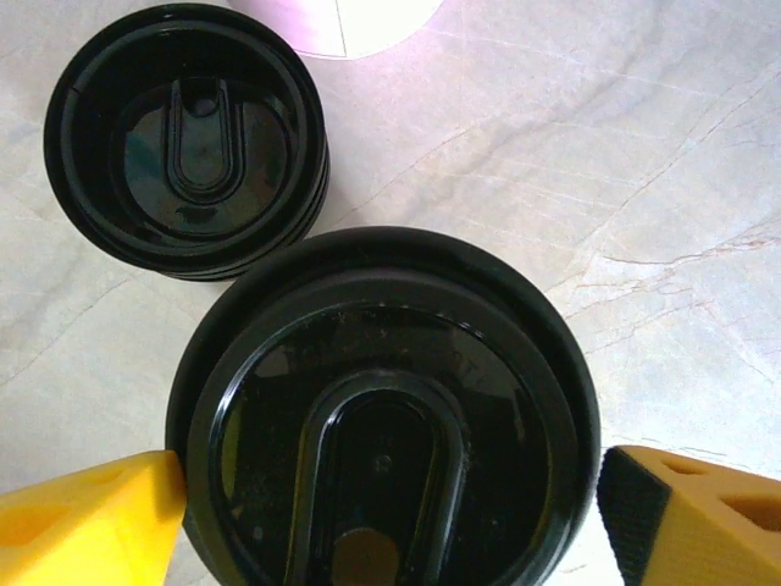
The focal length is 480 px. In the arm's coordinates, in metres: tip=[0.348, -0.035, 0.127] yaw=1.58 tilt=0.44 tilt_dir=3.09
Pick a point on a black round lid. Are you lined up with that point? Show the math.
Black round lid: pixel (385, 421)
Spot straight below the gripper: (392, 475)
Gap right in the picture ≈ -0.002 m
Gap up in the picture ≈ 0.011 m
Picture right, in the arm's axes = (cos(yaw), sin(yaw)) = (cos(1.58), sin(1.58)) = (-0.009, 1.000)
Picture up, in the arm's axes = (-sin(yaw), cos(yaw)) = (-1.000, -0.009)
Move = gap right * picture right + gap up * picture up = -0.002 * (-0.009, 1.000) + 0.011 * (-1.000, -0.009) = (-0.011, -0.002) m
Target = tip + move = (0.348, -0.035) + (-0.011, -0.002) = (0.337, -0.037) m
Length of the move = sqrt((-0.011)^2 + (-0.002)^2) = 0.011 m
Lined up (within 0.02 m)? 0.011 < 0.02, so yes
